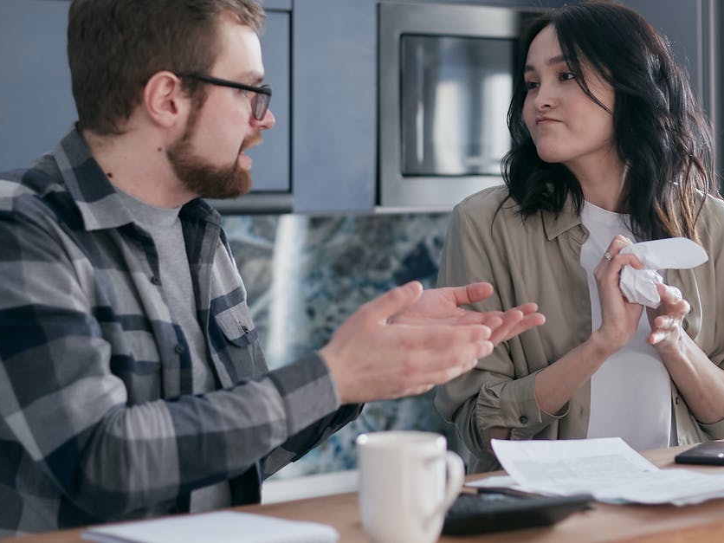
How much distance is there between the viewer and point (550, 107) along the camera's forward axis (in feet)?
6.57

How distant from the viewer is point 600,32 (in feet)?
6.59

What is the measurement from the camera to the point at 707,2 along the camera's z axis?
2.79m

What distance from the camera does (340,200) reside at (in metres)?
2.83

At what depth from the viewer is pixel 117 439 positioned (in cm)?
114

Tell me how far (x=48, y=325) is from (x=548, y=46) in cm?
120

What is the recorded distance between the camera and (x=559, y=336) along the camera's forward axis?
1936 mm

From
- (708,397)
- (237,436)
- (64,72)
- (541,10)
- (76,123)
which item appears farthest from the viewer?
(541,10)

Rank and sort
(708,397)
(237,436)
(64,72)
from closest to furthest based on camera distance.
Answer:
(237,436) → (708,397) → (64,72)

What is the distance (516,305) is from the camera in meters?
2.00

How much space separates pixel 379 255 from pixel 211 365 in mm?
1999

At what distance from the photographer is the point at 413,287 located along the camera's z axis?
3.96ft

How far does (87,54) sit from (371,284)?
6.76ft

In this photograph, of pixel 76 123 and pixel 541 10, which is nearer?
pixel 76 123

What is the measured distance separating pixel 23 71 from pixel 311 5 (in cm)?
72

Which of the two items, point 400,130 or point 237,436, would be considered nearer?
point 237,436

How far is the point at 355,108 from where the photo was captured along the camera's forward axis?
2.81 m

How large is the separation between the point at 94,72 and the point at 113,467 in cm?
57

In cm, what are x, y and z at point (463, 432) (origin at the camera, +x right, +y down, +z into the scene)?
(18, 28, 191)

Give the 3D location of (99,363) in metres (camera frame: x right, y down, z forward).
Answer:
(-0.28, 0.10, 1.18)

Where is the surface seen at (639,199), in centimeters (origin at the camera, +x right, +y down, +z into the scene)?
(52, -13, 202)

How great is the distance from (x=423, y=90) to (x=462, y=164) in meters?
0.23

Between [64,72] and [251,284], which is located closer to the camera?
[64,72]
